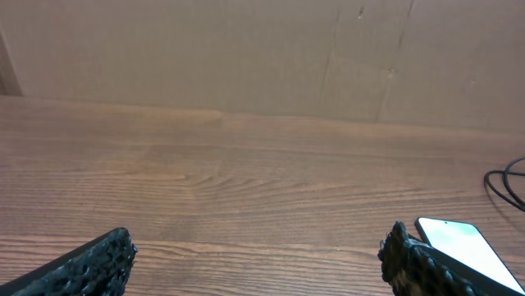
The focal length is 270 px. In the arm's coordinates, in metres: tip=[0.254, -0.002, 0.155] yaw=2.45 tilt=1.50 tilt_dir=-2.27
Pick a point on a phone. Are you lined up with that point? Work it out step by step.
Phone: at (454, 237)
Spot straight below the gripper: below the image
Gap right in the image ≈ 0.253 m
Gap up in the image ≈ 0.160 m
Image right, in the arm's axes = (cos(yaw), sin(yaw)) = (cos(2.45), sin(2.45)) = (-0.770, 0.638)
Image up, in the arm's axes = (-sin(yaw), cos(yaw)) = (-0.638, -0.770)
Move = gap right · image right + gap up · image up = 0.253 · (-0.770, 0.638) + 0.160 · (-0.638, -0.770) = (-0.297, 0.038) m
New position = tip + move = (0.254, -0.002) + (-0.297, 0.038) = (-0.043, 0.036) m
Length of the move = √((-0.297)² + 0.038²) = 0.299 m
Lined up (within 0.02 m)? 0.299 ≥ 0.02, so no
